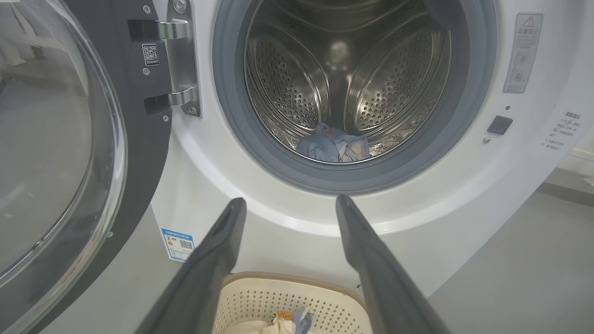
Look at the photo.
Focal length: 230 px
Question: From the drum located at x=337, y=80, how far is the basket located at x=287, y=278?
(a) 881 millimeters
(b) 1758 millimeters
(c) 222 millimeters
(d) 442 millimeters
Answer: (d)

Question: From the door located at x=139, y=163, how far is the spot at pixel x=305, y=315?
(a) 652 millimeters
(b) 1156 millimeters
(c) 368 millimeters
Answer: (c)

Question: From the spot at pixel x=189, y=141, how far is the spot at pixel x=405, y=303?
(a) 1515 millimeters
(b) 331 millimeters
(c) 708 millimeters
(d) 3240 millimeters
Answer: (b)

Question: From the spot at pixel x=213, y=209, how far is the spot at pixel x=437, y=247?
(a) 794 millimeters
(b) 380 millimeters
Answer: (b)

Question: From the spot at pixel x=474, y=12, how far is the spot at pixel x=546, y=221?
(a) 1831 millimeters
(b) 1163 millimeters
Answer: (b)

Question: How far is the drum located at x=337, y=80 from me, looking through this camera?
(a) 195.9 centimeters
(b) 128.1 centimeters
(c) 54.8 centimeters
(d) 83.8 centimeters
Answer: (c)

